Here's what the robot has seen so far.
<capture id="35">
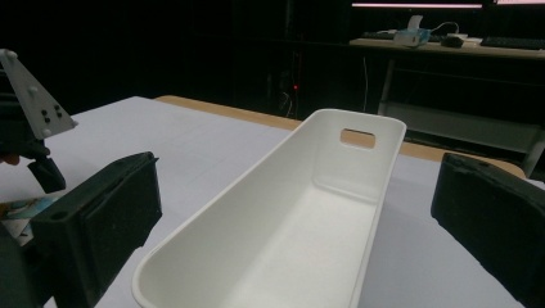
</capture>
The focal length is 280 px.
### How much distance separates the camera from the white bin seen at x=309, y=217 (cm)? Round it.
30cm

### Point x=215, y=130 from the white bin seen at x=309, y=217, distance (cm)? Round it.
28cm

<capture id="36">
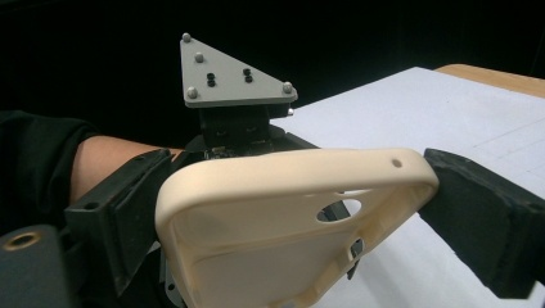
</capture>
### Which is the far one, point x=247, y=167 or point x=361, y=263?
Point x=361, y=263

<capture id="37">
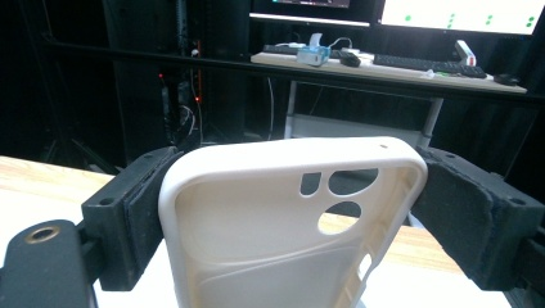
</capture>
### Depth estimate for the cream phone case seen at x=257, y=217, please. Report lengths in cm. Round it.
9cm

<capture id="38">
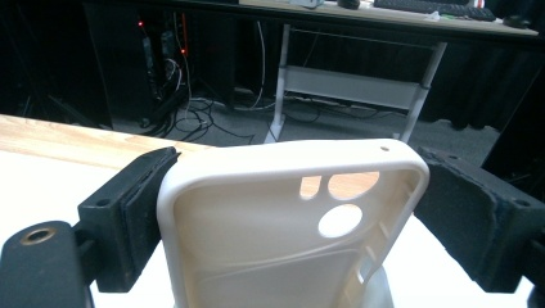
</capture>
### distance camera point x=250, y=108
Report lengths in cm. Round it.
192cm

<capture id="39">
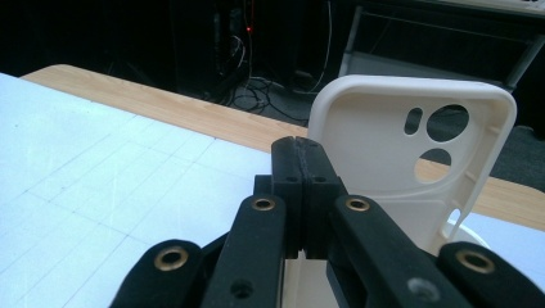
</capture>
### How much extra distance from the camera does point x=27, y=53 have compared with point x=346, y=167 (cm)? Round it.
98cm

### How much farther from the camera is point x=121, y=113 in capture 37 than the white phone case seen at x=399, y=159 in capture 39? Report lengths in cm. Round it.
121cm

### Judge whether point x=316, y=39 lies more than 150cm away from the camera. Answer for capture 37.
No

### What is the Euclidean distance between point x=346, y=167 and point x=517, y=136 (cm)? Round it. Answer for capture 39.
219cm

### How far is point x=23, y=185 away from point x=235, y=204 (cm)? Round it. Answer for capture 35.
33cm

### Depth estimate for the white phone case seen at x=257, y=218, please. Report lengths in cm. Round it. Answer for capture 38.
9cm

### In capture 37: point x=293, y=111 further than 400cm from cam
No

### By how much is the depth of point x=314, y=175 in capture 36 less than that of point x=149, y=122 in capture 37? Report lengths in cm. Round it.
144cm

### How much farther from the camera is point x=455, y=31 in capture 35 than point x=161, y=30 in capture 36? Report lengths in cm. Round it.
61cm

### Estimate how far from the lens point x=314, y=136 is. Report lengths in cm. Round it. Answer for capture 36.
44cm

